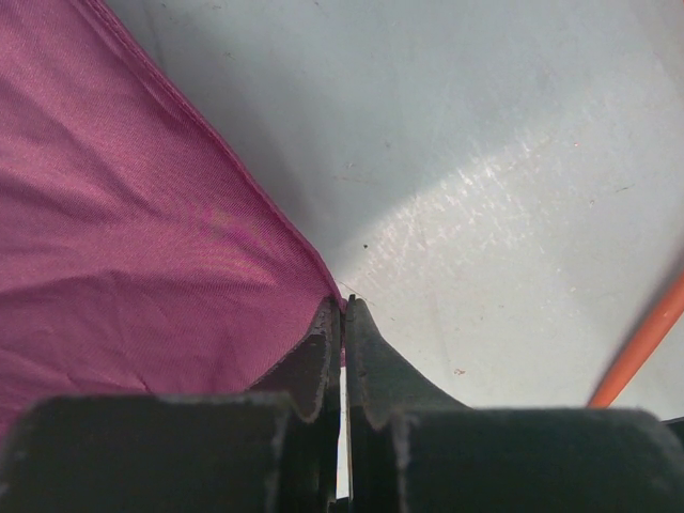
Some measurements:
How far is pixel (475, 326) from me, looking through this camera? 18.4cm
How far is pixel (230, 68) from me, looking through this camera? 13.9cm
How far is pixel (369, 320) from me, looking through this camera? 12.6cm
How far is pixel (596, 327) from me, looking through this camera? 17.5cm
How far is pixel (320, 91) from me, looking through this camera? 13.8cm
